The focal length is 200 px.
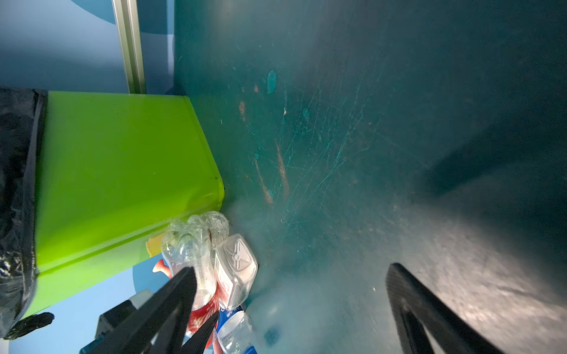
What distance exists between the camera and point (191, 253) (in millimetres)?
266

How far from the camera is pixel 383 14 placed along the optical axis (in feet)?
0.346

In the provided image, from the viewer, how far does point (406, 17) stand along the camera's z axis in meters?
0.098

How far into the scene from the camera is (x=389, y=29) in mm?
105

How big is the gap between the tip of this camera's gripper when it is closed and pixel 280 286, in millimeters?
189

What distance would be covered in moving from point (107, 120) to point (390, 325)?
418 mm

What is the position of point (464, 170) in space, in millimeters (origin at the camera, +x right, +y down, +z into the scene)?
(84, 4, 92)

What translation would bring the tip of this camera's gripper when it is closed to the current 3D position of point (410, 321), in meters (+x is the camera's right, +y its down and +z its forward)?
(0.048, 0.005, -0.020)

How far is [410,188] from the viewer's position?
0.112m

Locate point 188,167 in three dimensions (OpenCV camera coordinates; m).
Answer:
(-0.159, 0.006, 0.325)

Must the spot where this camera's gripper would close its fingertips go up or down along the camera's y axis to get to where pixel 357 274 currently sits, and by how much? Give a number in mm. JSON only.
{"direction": "down", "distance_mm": 31}

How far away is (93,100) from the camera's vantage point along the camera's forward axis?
0.307 m

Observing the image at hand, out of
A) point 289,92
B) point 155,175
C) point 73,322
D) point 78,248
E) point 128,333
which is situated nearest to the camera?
point 128,333

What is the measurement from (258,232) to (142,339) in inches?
8.21

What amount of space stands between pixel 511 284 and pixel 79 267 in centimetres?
41.4

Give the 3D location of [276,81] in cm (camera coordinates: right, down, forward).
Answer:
(-0.8, -7.1, 18.4)

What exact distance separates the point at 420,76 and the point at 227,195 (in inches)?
12.12

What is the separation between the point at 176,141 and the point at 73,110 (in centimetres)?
13.6

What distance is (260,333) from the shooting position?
35.0 cm

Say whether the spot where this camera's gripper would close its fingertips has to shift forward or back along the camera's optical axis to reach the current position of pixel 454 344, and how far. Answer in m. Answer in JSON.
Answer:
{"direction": "back", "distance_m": 0.040}

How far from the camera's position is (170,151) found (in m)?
0.324

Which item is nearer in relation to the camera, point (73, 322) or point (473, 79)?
point (473, 79)

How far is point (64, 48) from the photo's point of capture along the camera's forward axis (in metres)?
0.339

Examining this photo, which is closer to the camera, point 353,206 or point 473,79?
point 473,79

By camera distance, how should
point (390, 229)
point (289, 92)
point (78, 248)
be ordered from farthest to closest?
1. point (78, 248)
2. point (289, 92)
3. point (390, 229)

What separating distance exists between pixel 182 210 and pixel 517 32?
1.172 feet

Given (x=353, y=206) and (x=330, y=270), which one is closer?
(x=353, y=206)
